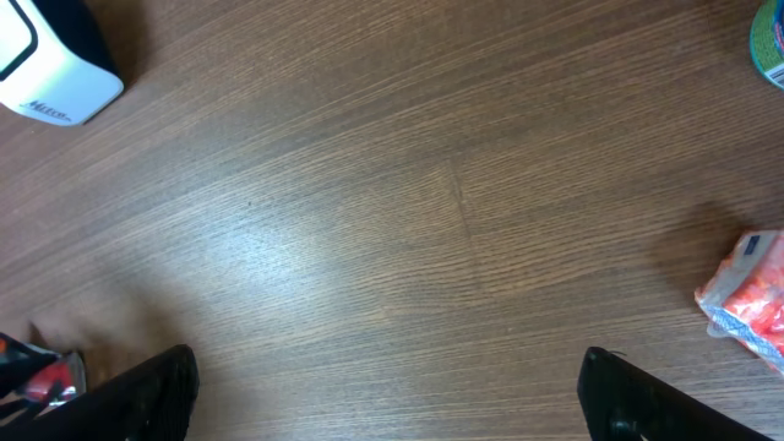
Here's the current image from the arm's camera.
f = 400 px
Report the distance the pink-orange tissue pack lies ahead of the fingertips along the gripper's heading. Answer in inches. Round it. 4
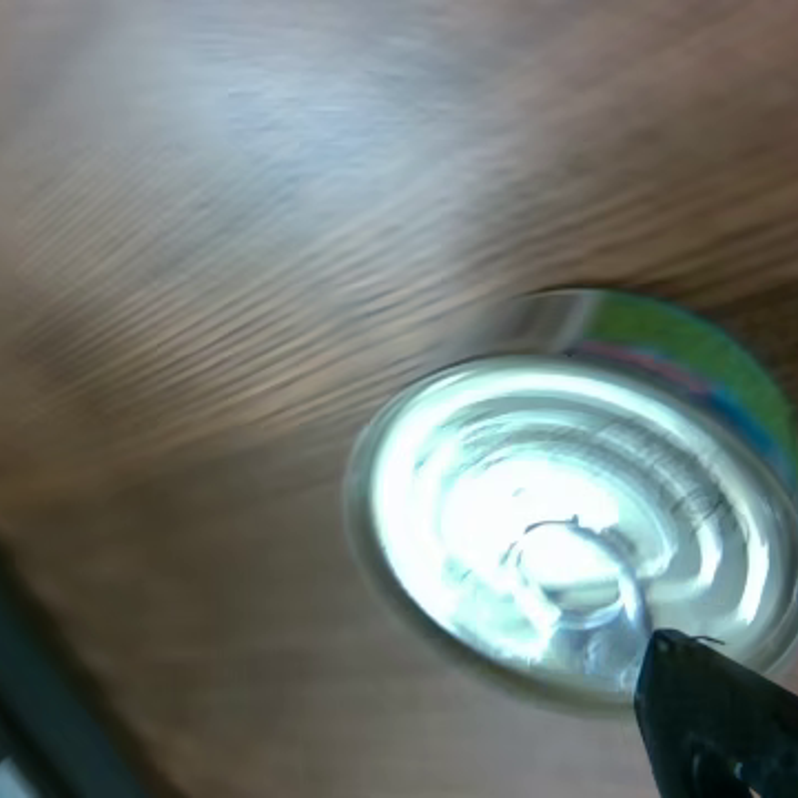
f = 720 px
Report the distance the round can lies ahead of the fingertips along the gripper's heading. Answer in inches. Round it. 1
